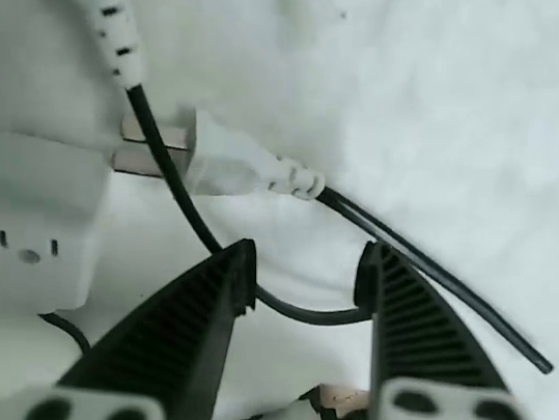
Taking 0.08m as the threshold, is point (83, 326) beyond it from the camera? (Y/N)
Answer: Y
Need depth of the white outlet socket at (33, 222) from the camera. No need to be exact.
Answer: around 0.14m
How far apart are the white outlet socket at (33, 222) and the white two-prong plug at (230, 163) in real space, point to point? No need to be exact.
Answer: around 0.06m
